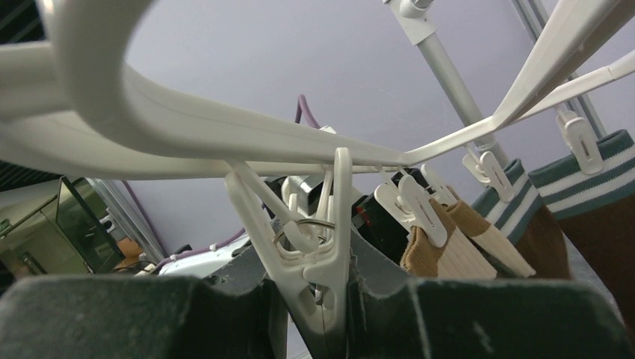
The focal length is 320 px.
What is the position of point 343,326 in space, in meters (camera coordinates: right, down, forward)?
(0.006, 0.034, 0.076)

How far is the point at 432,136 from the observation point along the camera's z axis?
0.74m

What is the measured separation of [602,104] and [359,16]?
1.765ft

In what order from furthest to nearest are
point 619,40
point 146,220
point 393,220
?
1. point 146,220
2. point 619,40
3. point 393,220

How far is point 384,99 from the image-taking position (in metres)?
0.73

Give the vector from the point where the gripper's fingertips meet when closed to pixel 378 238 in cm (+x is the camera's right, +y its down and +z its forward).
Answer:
(5.4, 3.2, 12.2)

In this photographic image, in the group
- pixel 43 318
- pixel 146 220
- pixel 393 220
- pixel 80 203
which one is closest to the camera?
pixel 43 318

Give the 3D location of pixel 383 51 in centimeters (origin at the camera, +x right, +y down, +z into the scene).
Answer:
(14.7, -28.3, 70.8)

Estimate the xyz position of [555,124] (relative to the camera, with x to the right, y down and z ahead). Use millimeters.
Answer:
(539, -127, 723)

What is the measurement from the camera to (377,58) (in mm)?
711

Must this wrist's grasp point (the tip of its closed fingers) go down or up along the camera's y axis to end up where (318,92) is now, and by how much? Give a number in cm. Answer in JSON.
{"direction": "up", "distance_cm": 21.7}

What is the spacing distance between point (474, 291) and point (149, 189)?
0.88m

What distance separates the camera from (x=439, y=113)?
2.390 ft

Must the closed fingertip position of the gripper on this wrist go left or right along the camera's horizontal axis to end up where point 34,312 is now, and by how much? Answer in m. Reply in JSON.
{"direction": "left", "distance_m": 0.026}

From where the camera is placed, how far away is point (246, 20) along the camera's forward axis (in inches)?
27.83

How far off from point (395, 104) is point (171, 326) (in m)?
0.75

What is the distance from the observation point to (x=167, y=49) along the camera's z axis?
726mm

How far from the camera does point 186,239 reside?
2.704 ft

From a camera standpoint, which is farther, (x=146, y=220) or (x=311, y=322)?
(x=146, y=220)

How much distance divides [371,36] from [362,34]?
0.78 inches

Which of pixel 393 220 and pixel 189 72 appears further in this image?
pixel 189 72

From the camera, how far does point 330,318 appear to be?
0.277 ft

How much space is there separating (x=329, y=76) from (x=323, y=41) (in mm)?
76

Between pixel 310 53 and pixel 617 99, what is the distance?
0.62m

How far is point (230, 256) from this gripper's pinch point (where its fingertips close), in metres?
0.29

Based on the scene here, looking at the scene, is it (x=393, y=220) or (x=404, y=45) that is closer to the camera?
(x=393, y=220)

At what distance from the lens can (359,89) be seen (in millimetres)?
727
